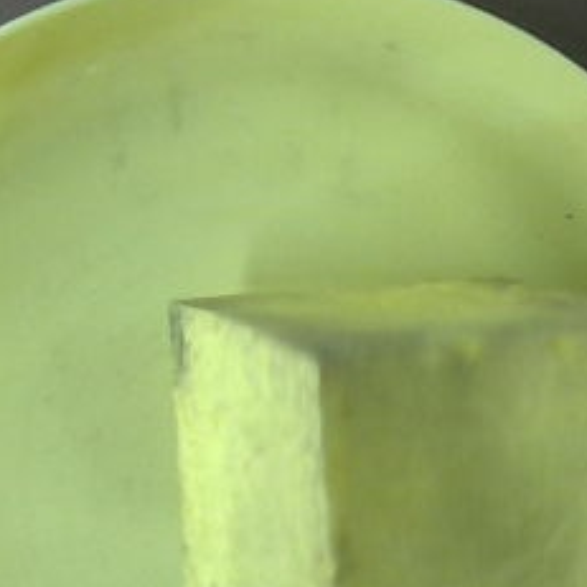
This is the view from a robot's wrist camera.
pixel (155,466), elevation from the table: 0 inches
